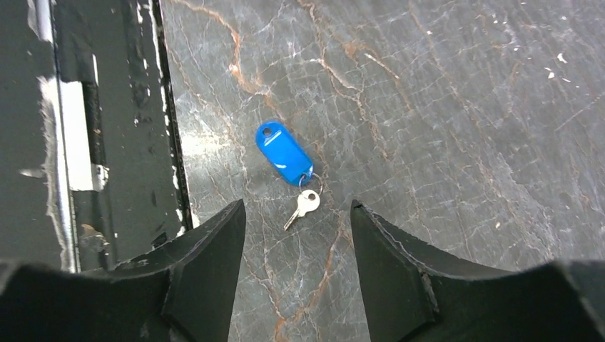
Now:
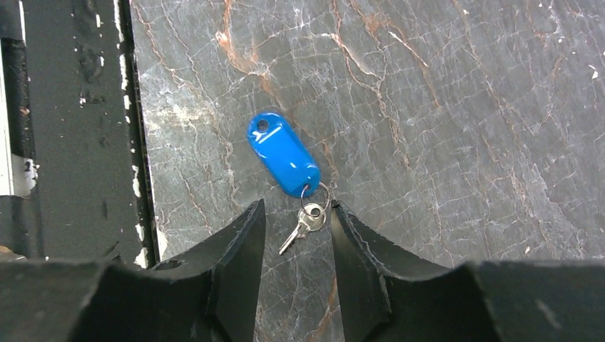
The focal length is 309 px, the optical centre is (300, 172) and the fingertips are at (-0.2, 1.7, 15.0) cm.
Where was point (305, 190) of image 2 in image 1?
[302, 179]
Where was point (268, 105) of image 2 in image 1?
[271, 117]
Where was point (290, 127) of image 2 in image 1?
[288, 132]
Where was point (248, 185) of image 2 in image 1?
[258, 178]
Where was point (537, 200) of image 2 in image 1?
[504, 183]
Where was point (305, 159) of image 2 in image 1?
[301, 156]
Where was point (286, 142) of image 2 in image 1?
[286, 143]
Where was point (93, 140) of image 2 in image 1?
[144, 149]
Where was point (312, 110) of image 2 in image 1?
[305, 118]
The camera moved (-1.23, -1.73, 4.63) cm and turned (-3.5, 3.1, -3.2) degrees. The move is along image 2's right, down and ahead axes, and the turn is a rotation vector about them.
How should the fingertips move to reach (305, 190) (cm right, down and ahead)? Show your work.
Same point in image 1: (302, 179)
Lens distortion: small
With the camera's turn undone = (302, 179) rotated by (3.5, -3.1, 3.2) degrees = (285, 160)
Disparity in y = 160 − 190 = -30 px
Pixels from centre = 160 − 172 = -12 px
Depth = (focal length × move down − pixels from centre × move ahead) ÷ disparity = (309 × (-1.73) − (-12) × 4.63) ÷ (-30) = (-534.57 − (-55.56)) ÷ (-30) = -479.01 ÷ (-30) = 16.0 cm
Right of the camera = (x − centre x) × depth ÷ focal length = (305 − 300) × 16.0 ÷ 309 = 0.3 cm
Down from the camera = (y − centre y) × depth ÷ focal length = (190 − 172) × 16.0 ÷ 309 = 0.9 cm
Offset = (right, down, depth) − fingertips = (0.3, 0.9, 16.0) − (-0.2, 1.7, 15.0) = (0.5, -0.8, 1.0) cm
Between the fingers? maybe
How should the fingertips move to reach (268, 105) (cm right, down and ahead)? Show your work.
Same point in image 1: (271, 117)
Lens distortion: small
With the camera's turn undone = (271, 117) rotated by (3.5, -3.1, 3.2) degrees = (257, 95)
Disparity in x = 257 − 268 = -11 px
Pixels from centre = 257 − 300 = -43 px
Depth = (focal length × move right − pixels from centre × move ahead) ÷ disparity = (309 × (-1.23) − (-43) × 4.63) ÷ (-11) = (-380.07 − (-199.09)) ÷ (-11) = -180.98 ÷ (-11) = 16.5 cm
Right of the camera = (x − centre x) × depth ÷ focal length = (268 − 300) × 16.5 ÷ 309 = -1.7 cm
Down from the camera = (y − centre y) × depth ÷ focal length = (105 − 172) × 16.5 ÷ 309 = -3.6 cm
Offset = (right, down, depth) − fingertips = (-1.7, -3.6, 16.5) − (-0.2, 1.7, 15.0) = (-1.5, -5.3, 1.5) cm
Between the fingers? no
